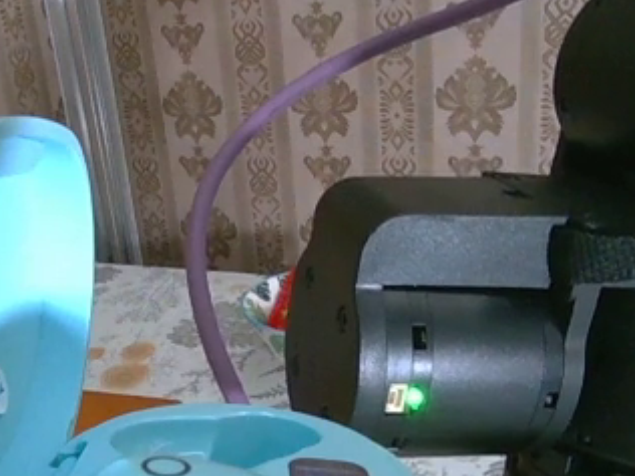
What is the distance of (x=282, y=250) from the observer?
0.84m

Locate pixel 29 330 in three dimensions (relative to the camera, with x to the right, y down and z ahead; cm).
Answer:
(-3.4, 1.1, 8.8)

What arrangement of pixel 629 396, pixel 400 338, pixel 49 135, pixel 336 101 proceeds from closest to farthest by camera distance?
1. pixel 49 135
2. pixel 400 338
3. pixel 629 396
4. pixel 336 101

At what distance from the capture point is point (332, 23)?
73.8 centimetres

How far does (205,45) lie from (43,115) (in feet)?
0.60

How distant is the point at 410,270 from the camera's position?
183 mm

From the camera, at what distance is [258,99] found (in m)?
0.79

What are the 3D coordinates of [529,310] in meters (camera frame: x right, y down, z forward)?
(0.050, 0.018, 0.195)

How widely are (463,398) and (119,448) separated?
11.5 centimetres

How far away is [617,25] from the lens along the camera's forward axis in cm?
21.7

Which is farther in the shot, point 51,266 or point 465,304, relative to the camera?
point 465,304

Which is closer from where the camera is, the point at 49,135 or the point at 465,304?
the point at 49,135

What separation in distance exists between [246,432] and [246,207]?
2.438 feet

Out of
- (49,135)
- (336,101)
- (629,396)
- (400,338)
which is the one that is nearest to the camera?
(49,135)

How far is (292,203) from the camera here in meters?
0.81

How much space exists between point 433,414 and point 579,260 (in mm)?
48

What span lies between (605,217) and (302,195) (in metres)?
0.62

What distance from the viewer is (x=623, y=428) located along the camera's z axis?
0.21 metres

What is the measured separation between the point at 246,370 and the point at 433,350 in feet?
1.44

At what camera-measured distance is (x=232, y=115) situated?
802 millimetres

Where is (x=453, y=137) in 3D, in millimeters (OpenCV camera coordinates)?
(121, -90, 739)

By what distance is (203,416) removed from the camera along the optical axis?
96mm

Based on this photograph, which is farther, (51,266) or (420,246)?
(420,246)
